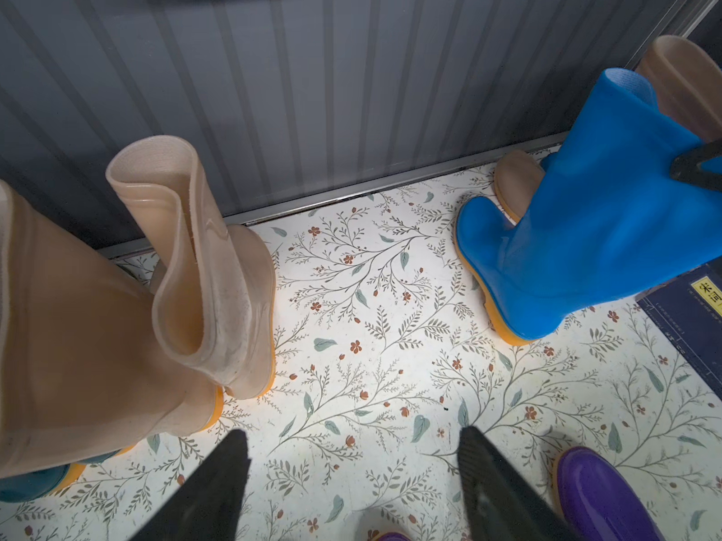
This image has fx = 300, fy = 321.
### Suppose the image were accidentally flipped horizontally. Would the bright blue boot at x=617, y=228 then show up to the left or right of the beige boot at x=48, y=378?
Left.

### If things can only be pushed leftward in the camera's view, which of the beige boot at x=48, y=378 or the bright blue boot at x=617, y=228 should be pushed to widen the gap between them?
The beige boot.

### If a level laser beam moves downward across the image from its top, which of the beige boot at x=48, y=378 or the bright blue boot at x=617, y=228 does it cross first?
The bright blue boot.

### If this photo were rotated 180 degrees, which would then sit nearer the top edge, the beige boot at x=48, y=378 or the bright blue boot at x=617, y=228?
The beige boot.

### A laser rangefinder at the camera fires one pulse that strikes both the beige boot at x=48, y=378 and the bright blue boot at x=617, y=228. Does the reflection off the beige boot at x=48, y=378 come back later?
No.

